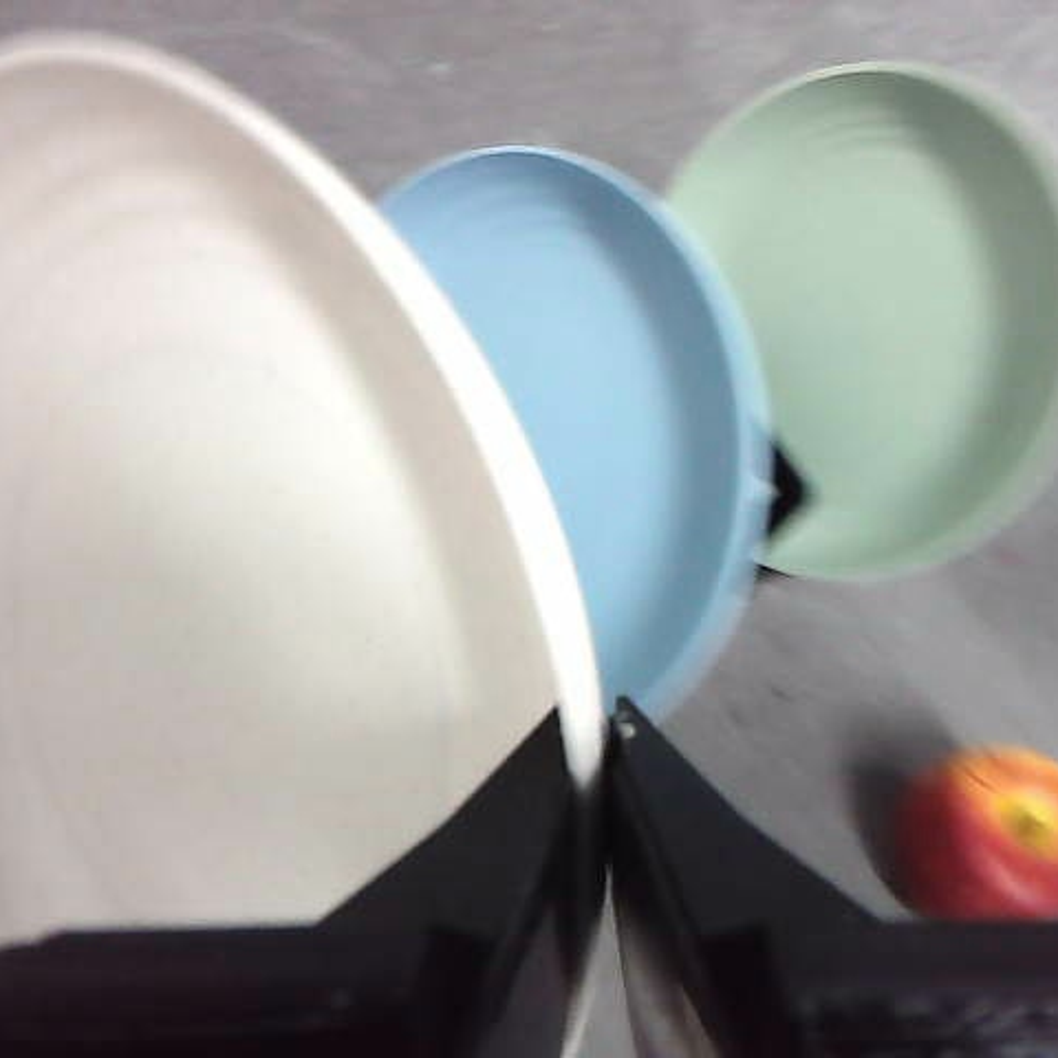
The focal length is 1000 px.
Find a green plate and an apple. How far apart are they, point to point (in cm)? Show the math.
Green plate: pixel (893, 230), depth ~ 39.4 cm
Apple: pixel (997, 825), depth ~ 36.3 cm
Gap in the image plane ~ 22.6 cm
Depth gap = 39.4 - 36.3 = 3.1 cm
Total distance = sqrt(gap in the image plane**2 + depth gap**2) = sqrt(22.6**2 + 3.1**2) = 22.8 cm
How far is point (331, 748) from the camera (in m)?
0.159
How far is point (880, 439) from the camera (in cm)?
40.9
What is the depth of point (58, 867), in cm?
20.1
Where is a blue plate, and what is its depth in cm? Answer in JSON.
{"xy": [609, 331], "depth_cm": 31.9}
